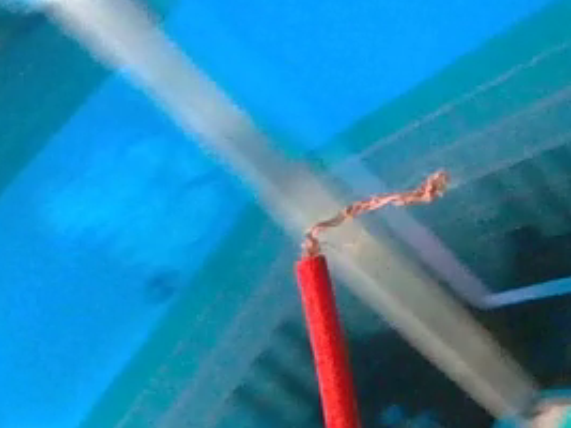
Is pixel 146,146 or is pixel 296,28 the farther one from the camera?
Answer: pixel 146,146
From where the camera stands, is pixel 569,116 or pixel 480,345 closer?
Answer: pixel 569,116
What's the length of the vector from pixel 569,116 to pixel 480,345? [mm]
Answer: 400
